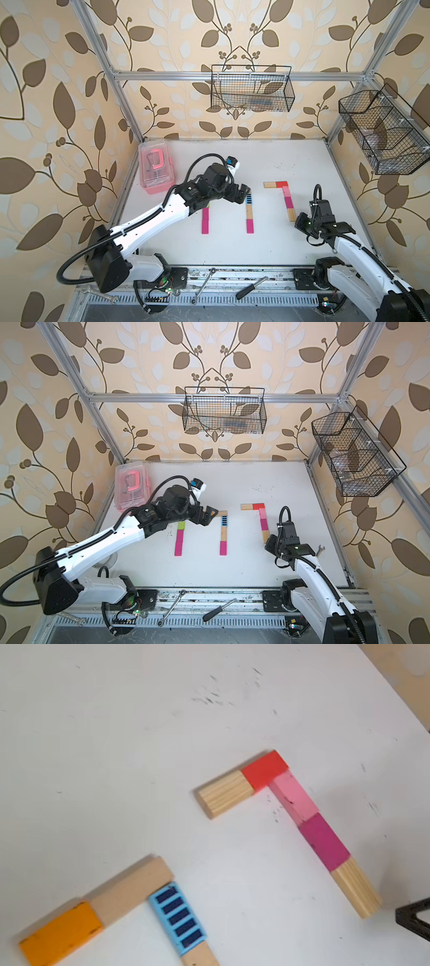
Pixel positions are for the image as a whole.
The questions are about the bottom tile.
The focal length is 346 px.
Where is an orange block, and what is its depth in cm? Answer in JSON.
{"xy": [61, 936], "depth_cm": 27.7}
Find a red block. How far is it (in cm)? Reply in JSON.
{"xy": [266, 770], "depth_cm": 40.5}
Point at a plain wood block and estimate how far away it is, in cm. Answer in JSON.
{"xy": [129, 888], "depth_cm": 30.8}
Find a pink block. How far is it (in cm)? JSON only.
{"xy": [293, 800], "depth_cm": 40.3}
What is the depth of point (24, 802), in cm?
32.1
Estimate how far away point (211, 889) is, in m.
0.344
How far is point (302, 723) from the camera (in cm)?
47.2
